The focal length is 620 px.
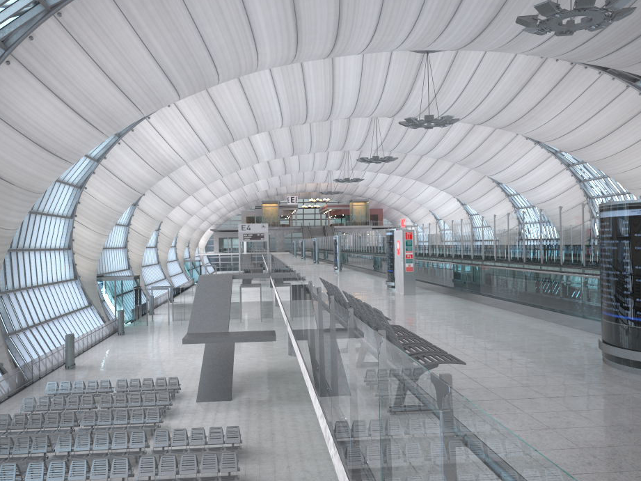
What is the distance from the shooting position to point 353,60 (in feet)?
137

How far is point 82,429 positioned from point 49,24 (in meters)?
14.7

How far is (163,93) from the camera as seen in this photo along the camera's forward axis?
2911 centimetres

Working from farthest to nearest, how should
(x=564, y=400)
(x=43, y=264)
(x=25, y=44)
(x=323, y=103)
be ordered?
(x=323, y=103)
(x=43, y=264)
(x=25, y=44)
(x=564, y=400)

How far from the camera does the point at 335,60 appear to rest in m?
41.6

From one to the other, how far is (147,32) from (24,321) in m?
18.0

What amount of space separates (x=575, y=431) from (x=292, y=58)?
29.2 m

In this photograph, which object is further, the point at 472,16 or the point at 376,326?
the point at 472,16

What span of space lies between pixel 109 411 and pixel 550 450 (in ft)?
64.7

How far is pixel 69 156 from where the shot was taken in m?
29.1

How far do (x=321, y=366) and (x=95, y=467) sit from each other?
13.5 m

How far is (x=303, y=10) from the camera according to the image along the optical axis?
26698 millimetres

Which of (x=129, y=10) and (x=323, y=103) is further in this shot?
(x=323, y=103)

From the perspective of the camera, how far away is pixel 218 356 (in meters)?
29.1

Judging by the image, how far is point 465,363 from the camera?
5179mm

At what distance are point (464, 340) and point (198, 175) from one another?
186ft

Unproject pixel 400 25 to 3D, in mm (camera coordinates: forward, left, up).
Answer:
(29476, -3827, 10285)

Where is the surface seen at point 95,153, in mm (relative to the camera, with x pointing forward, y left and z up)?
(40357, 14746, 5707)

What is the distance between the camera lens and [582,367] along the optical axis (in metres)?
7.09

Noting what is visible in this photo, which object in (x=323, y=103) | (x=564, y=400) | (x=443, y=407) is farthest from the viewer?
(x=323, y=103)

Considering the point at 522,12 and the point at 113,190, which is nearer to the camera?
the point at 522,12

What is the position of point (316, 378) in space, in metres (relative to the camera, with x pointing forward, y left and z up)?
(6.04, 0.04, -1.35)

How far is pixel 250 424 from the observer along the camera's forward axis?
2219 centimetres
